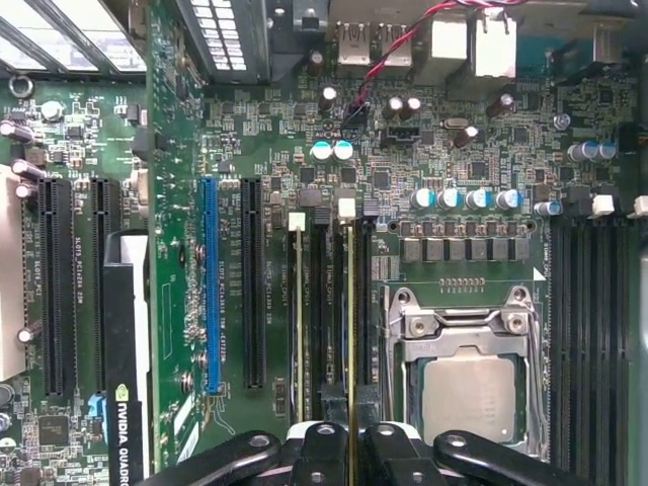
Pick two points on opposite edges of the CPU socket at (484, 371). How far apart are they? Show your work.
Physical size ~ 7.5 cm
Edges: (384, 373), (540, 371)
Size in the image = sqrt((540 - 384)**2 + (373 - 371)**2) = 156 px
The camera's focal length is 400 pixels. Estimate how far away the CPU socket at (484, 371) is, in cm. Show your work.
Depth = focal length * physical size / size in the image = 400 * 7.5 / 156 = 19.2 cm
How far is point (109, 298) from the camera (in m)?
0.105
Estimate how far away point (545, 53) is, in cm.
18.0
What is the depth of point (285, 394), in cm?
18.0
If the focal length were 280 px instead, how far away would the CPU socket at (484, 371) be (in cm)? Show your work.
Depth = focal length * physical size / size in the image = 280 * 7.5 / 156 = 13.5 cm
